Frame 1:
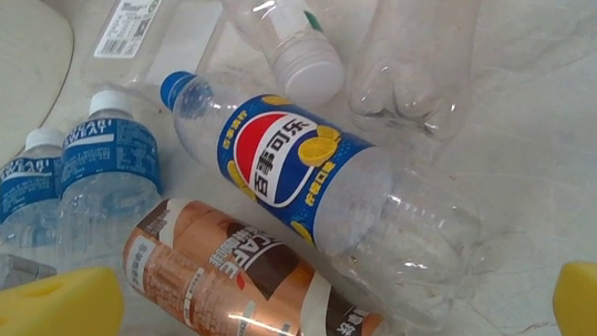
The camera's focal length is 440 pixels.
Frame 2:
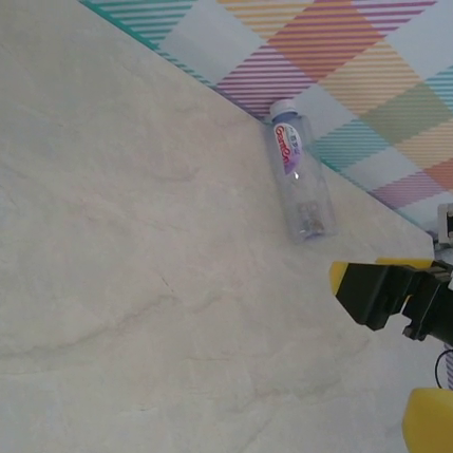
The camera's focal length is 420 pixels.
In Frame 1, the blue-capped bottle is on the right.
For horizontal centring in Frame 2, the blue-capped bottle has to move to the left.
